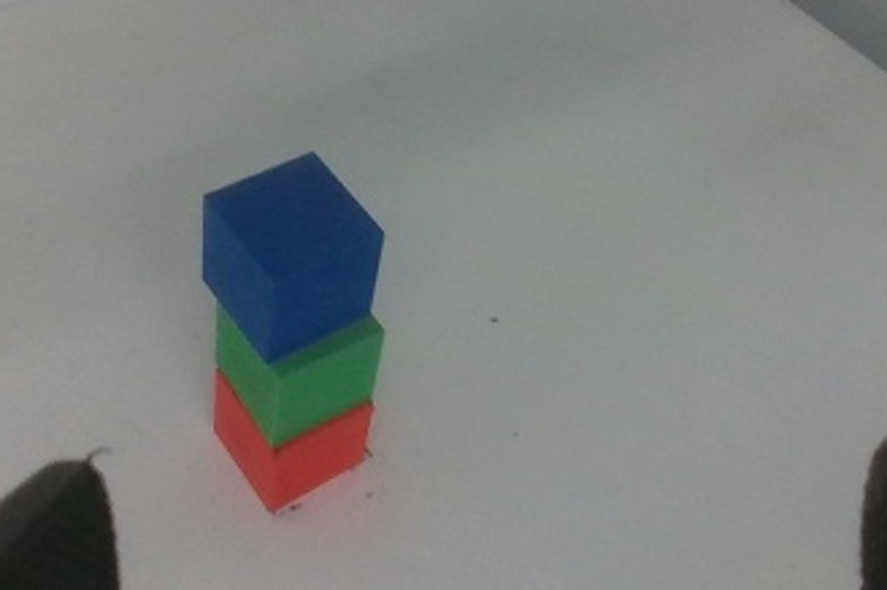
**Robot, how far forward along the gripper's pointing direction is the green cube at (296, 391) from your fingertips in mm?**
The green cube at (296, 391) is 324mm ahead.

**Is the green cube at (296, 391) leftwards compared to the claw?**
yes

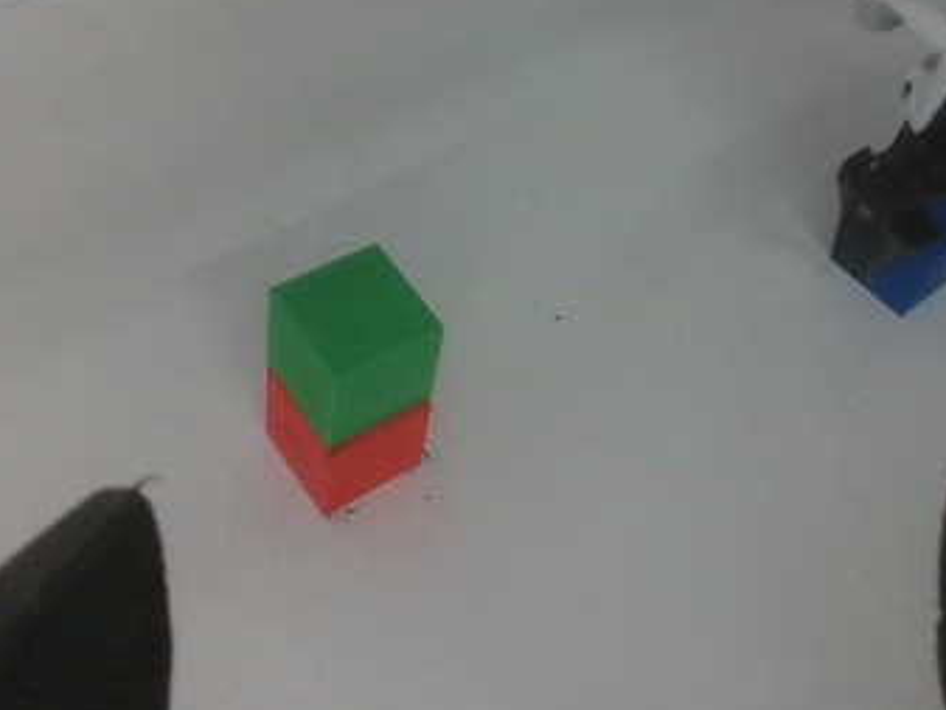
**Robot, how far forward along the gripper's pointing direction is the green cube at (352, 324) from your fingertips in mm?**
The green cube at (352, 324) is 335mm ahead.

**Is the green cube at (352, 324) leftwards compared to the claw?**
yes

